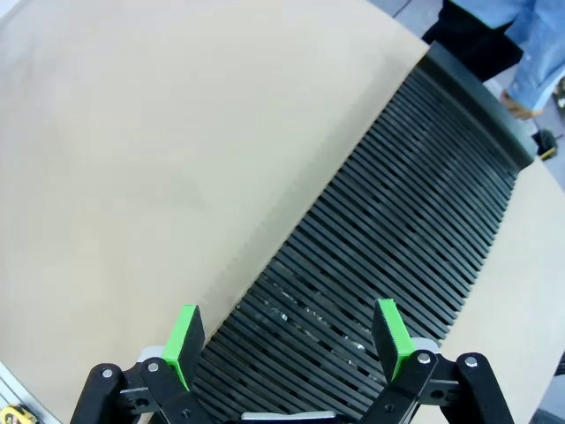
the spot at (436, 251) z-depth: 27.4cm
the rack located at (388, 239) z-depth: 26.7cm
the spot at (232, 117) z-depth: 28.4cm
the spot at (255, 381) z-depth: 23.2cm
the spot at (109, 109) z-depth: 26.7cm
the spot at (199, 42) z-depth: 29.1cm
